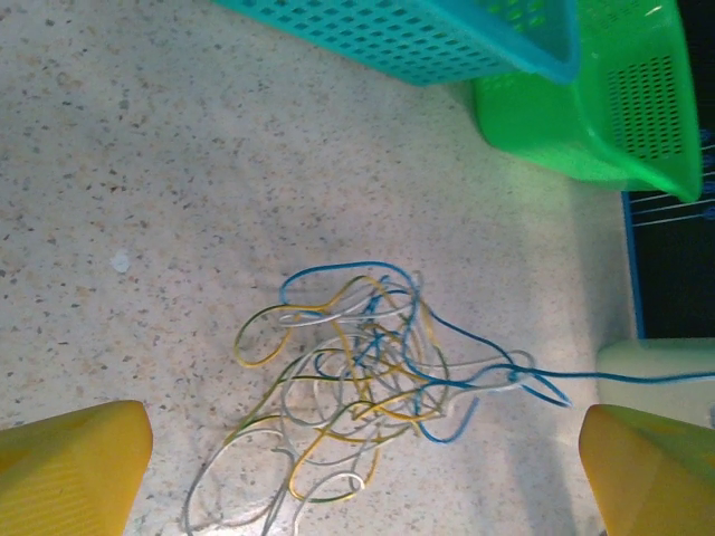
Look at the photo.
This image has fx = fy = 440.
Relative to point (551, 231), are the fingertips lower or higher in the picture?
Lower.

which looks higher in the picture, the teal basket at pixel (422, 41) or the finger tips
The teal basket at pixel (422, 41).

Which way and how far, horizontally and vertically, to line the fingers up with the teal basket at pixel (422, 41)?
3.2 cm to the right; 7.5 cm up.

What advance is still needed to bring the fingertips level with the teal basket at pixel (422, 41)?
20.7 cm.

